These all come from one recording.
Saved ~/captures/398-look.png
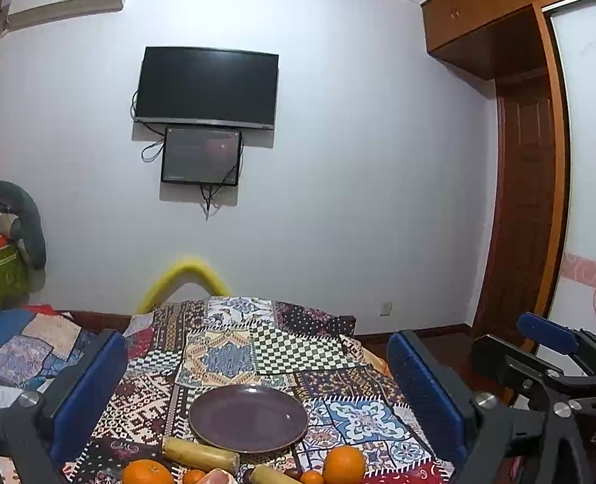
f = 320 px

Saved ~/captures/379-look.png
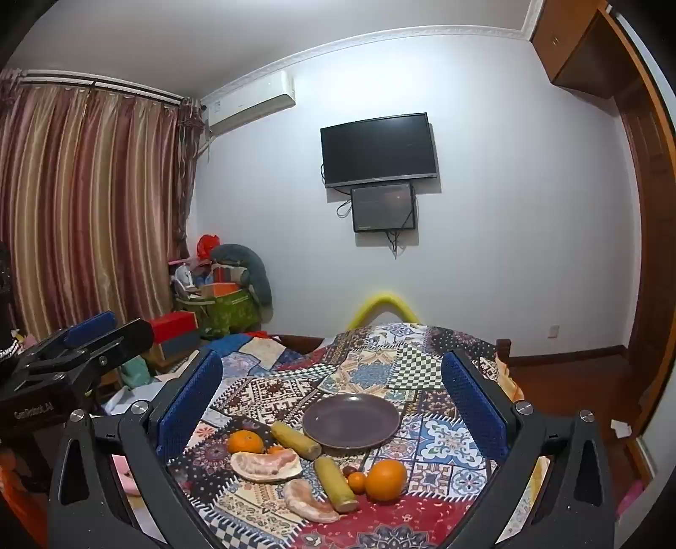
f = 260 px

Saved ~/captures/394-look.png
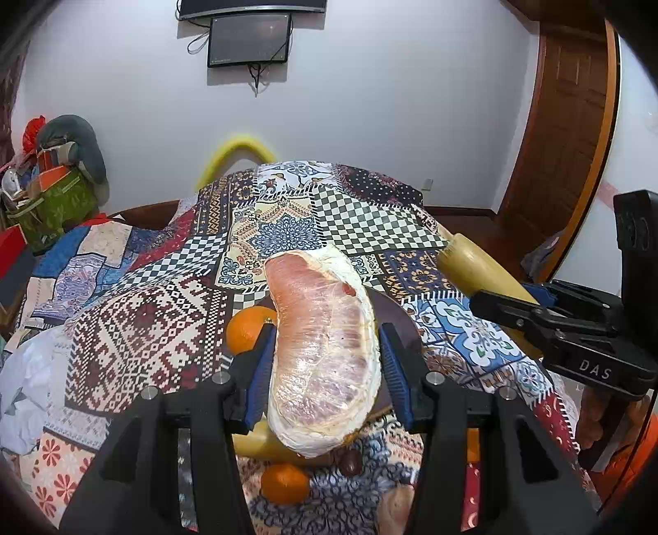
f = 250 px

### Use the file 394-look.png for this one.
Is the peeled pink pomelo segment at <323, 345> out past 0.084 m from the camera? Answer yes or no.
yes

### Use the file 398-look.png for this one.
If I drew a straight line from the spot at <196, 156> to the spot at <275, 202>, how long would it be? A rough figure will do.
0.5 m

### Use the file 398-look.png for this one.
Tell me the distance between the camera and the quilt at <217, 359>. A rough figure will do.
0.7 m

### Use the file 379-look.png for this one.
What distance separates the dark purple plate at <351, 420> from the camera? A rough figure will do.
0.5 m

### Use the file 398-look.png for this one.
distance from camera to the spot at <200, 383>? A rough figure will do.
0.6 m

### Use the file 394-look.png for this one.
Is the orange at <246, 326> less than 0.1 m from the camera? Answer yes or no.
no

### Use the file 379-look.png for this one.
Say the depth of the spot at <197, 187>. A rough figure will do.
2.2 m

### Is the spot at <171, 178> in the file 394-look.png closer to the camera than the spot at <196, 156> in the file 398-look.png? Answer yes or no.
yes

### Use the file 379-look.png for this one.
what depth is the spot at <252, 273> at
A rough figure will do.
1.9 m

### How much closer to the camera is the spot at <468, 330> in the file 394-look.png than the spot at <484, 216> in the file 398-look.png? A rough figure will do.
1.9 m

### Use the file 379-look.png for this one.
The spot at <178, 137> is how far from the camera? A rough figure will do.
1.8 m

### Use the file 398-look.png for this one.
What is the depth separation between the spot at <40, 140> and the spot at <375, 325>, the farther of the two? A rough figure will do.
0.8 m

